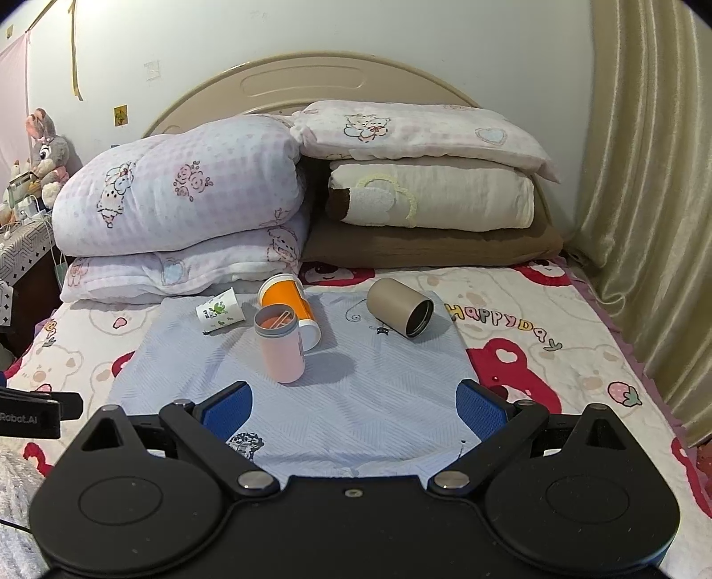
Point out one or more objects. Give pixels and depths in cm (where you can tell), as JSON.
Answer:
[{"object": "light blue cloth", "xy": [356, 401], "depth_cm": 48.1}, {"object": "curtain", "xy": [646, 223]}, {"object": "tan cup", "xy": [400, 311], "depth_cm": 55.7}, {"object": "orange cup", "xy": [288, 299]}, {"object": "pink cup", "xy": [281, 345], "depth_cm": 45.3}]

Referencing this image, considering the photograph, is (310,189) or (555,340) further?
(310,189)

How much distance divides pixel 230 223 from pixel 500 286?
0.625m

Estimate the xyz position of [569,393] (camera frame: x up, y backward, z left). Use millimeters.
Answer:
(-151, -492, -383)

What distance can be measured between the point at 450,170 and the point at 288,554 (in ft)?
2.517

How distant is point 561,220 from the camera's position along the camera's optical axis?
122.2 centimetres

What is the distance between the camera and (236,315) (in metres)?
0.597

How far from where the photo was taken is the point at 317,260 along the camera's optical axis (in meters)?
0.780

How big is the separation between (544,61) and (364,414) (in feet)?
4.368

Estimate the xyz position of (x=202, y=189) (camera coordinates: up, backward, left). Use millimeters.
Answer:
(229, -557, 295)

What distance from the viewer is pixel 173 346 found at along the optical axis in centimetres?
57.0

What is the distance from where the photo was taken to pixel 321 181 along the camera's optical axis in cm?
79.3

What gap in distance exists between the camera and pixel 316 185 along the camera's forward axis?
31.69 inches

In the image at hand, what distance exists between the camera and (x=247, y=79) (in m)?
0.874

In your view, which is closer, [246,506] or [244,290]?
[246,506]

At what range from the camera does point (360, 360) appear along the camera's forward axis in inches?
21.63

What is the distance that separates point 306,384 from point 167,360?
276 mm

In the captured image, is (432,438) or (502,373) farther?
(502,373)
